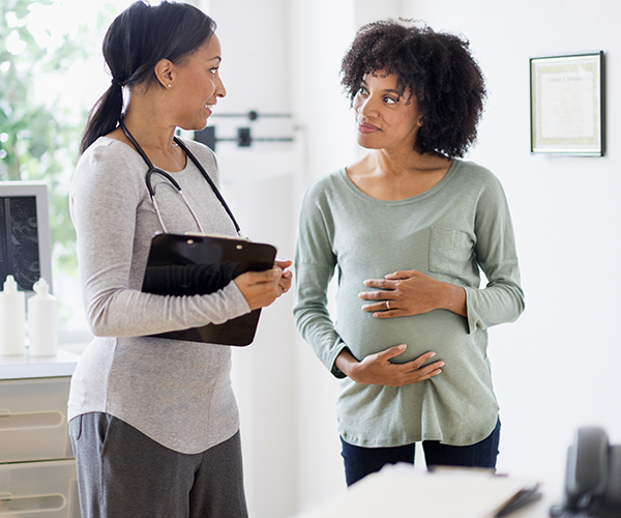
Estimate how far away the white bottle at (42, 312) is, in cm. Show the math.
Endpoints: (42, 277), (43, 357)
Real size ≈ 18.9 cm
Apparent size = sqrt((43 - 42)^2 + (357 - 277)^2) = 80 px
Focal length ≈ 1600 px
Depth = focal length * real size / apparent size = 1600 * 18.9 / 80 = 378.0 cm
